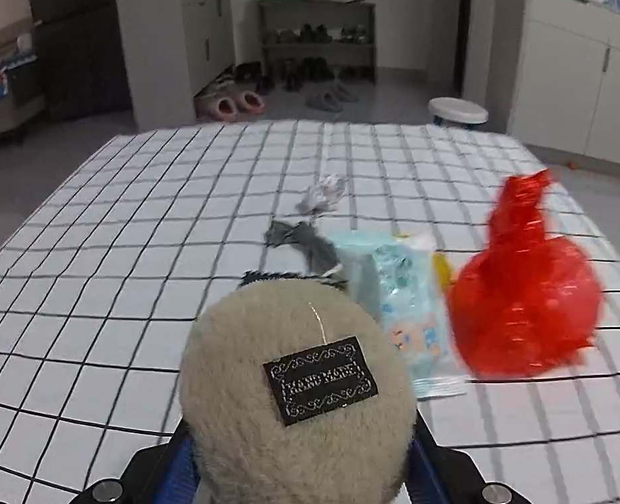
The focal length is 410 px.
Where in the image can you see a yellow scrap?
[441,268]

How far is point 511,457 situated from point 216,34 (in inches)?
107.45

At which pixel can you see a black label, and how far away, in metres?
(321, 386), 0.091 metres

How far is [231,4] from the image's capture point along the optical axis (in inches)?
102.41

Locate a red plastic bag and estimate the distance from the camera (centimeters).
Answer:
[525,308], 22.9 centimeters

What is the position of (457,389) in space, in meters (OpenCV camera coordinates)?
(0.092, 0.083, 0.232)

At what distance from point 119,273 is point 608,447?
0.400 meters

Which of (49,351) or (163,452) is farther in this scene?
(49,351)

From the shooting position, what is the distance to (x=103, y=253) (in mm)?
357

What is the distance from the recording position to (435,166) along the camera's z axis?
0.493 meters

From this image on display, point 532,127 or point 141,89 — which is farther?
point 141,89

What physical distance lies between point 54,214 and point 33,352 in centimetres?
23.2

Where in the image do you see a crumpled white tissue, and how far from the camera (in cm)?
(322, 191), 38.8 cm

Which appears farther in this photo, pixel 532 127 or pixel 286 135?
pixel 532 127

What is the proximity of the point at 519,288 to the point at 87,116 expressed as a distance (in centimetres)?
306.3

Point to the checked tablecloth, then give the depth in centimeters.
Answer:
(49, 330), 27.6 centimeters

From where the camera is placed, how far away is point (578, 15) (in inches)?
47.11

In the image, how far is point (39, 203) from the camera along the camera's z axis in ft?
5.071

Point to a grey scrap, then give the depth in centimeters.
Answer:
(298,238), 34.7 centimeters

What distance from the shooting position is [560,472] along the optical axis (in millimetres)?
178

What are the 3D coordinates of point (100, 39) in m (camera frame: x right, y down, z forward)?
(-1.337, -1.443, 2.174)

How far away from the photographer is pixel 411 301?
23.5 centimetres

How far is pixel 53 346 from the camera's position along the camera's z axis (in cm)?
26.4
